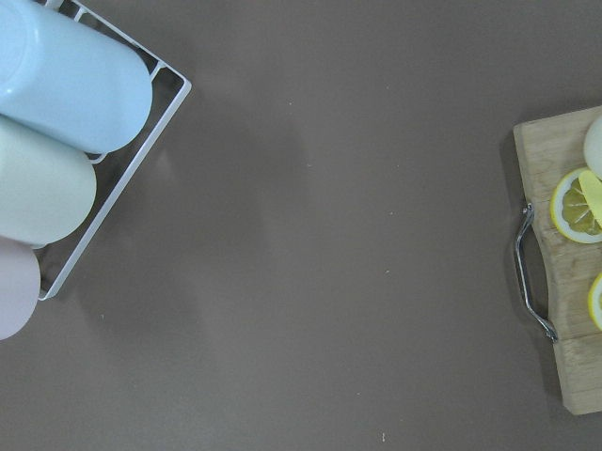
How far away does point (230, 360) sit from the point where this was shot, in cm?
About 37.9cm.
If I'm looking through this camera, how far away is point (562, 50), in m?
About 0.342m.
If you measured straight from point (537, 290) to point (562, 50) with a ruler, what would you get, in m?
About 0.193m.
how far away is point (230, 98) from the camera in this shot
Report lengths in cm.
About 36.1cm.
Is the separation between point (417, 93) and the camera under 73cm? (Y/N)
Y.
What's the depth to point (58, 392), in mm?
About 392mm.
